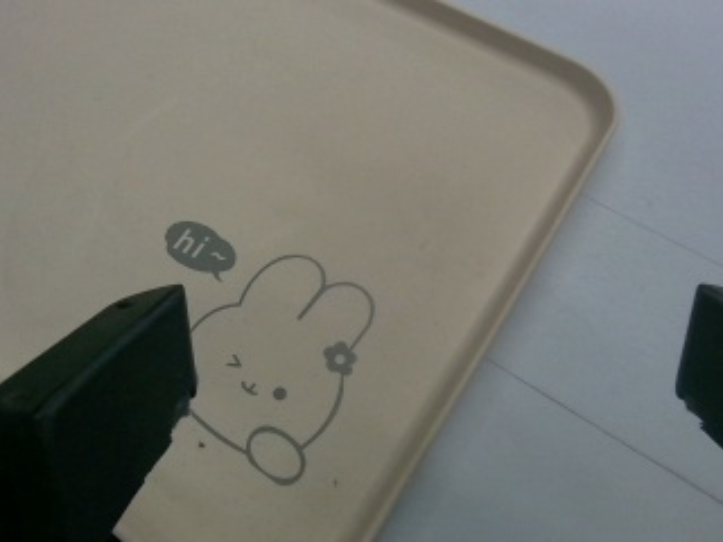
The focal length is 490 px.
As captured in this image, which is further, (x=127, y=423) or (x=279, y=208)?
(x=279, y=208)

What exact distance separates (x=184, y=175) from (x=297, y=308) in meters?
0.082

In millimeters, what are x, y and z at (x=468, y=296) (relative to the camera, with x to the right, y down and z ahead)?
(42, 10, 191)

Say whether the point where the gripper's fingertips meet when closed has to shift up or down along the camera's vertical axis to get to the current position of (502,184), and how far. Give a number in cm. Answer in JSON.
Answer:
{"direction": "up", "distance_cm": 4.5}

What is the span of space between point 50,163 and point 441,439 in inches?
7.91

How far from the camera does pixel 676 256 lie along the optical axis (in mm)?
201

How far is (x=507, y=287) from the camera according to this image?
0.192m

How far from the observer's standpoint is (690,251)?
20.2 cm

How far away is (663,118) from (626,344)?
12.6 centimetres

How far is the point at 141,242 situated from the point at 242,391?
7.7 centimetres

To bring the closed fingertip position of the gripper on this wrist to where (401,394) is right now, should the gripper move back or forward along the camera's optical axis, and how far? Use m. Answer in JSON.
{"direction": "forward", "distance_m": 0.063}

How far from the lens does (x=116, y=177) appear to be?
8.57 inches

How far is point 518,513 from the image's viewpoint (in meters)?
0.158

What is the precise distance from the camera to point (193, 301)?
19.1 centimetres

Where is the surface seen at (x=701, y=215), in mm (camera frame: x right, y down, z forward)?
(152, -25, 211)

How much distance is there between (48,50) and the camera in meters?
0.256

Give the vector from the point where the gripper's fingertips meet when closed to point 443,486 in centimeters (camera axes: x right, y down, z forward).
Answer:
(1.3, 6.5, 5.0)

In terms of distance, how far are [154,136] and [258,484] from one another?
0.523 feet

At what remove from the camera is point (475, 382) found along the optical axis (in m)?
0.177

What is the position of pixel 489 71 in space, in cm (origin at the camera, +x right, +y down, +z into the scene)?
(6.5, -10.1, 24.5)

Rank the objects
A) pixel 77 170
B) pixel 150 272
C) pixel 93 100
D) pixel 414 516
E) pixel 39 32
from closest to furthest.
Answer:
pixel 414 516 → pixel 150 272 → pixel 77 170 → pixel 93 100 → pixel 39 32

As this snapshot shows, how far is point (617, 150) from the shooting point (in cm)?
22.6

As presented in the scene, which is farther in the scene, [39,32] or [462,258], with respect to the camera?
[39,32]

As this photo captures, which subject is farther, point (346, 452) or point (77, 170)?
point (77, 170)

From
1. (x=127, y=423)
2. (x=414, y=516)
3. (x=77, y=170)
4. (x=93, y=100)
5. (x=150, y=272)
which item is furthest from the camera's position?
(x=93, y=100)

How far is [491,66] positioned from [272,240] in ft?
0.472

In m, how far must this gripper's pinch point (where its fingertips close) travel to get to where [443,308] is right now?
0.080
